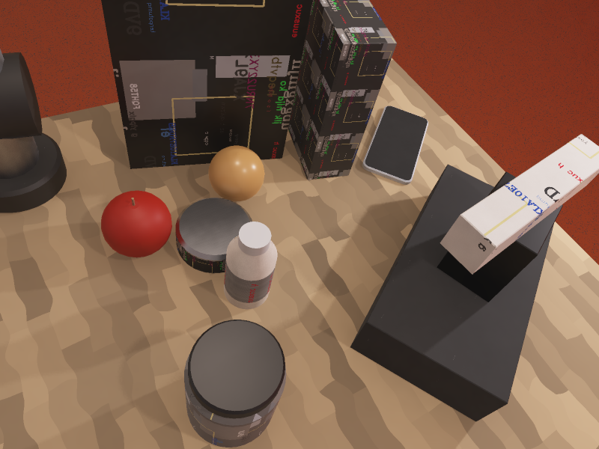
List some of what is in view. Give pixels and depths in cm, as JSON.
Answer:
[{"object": "bottle", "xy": [249, 266], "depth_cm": 44.6}, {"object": "phone", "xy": [396, 145], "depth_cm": 68.9}, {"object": "box", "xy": [447, 315], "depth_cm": 46.9}]

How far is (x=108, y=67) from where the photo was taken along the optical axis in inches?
82.99

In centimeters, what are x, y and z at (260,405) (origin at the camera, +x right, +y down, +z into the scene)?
(-2.9, 13.3, 35.2)

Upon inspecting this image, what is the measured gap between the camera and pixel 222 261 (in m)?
0.505

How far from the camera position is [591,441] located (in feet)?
1.585

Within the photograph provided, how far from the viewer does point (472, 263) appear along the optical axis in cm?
38.3

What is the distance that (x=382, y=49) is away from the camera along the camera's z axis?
489 millimetres

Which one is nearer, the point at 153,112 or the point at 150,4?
the point at 150,4

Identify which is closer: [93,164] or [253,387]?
[253,387]

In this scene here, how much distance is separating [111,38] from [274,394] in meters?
0.355

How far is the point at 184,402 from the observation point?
44.2cm

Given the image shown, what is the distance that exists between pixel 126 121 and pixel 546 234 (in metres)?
0.447

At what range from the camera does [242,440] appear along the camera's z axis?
1.330ft

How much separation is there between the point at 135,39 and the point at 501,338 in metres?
0.456

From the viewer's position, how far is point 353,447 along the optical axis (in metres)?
0.443

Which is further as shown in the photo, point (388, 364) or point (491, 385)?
point (388, 364)

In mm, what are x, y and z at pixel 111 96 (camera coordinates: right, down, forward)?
(-788, -536, 2004)

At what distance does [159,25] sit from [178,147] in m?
0.164
